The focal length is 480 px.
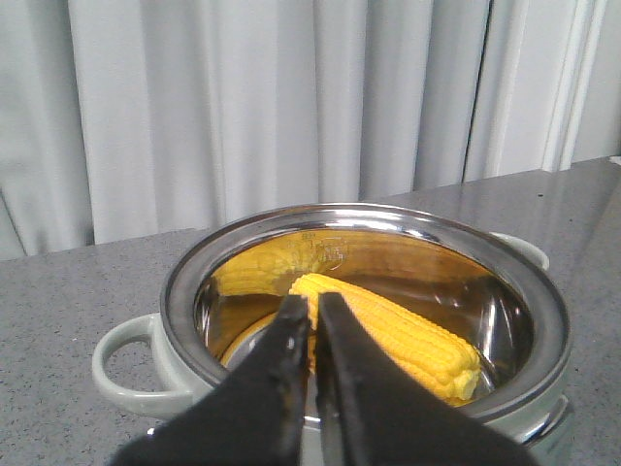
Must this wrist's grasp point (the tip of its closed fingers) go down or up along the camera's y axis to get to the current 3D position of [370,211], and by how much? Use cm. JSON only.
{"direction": "up", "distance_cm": 3.5}

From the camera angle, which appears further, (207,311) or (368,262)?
(368,262)

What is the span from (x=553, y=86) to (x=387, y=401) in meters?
0.944

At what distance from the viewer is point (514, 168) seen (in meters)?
0.914

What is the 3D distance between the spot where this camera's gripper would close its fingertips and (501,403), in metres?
0.136

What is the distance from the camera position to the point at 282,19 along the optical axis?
0.604 m

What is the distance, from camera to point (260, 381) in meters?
0.073

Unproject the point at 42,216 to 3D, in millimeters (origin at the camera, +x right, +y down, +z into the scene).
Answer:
(-337, 4, 605)

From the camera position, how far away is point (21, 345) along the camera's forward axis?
0.448m

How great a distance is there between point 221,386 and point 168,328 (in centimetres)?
19.5

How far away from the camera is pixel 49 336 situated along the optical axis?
46.0 centimetres

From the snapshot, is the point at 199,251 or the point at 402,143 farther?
the point at 402,143

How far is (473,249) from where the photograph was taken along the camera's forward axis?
35.5cm

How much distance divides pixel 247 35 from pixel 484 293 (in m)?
0.437

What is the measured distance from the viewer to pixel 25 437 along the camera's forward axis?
354 mm

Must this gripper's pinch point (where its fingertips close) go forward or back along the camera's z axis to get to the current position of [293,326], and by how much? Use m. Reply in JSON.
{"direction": "back", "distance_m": 0.022}

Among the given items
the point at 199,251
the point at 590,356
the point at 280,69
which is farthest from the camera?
the point at 280,69

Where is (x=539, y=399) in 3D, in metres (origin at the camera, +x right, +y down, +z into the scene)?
(0.103, 0.084, 0.217)

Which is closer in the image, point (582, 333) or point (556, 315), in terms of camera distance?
point (556, 315)

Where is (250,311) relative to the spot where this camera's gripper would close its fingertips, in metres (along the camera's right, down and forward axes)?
(-0.048, 0.045, 0.265)

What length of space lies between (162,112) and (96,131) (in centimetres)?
8.0

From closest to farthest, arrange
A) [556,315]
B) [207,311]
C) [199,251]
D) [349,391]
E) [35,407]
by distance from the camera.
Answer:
[349,391] < [556,315] < [207,311] < [199,251] < [35,407]

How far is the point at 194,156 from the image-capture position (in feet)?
2.123

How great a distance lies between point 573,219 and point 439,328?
50.7 cm

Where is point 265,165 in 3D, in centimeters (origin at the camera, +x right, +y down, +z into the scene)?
(-6.6, -6.9, 68.7)

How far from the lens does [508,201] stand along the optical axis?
2.576ft

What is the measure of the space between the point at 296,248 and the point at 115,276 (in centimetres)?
27.4
